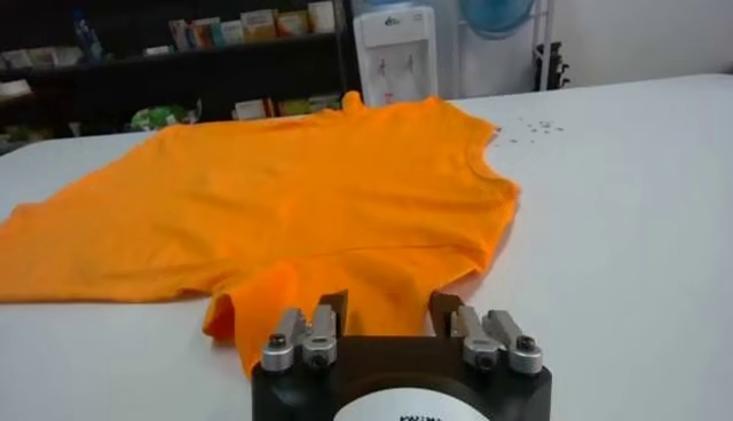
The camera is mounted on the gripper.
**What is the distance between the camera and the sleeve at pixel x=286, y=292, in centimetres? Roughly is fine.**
Around 25 cm

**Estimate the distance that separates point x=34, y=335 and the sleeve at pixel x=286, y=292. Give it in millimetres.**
Around 180 mm

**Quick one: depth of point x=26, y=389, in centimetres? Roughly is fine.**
Around 22 cm

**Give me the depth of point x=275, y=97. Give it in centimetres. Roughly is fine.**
Around 187 cm

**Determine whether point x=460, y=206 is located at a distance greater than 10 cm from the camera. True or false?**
True

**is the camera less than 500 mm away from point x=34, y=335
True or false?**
True

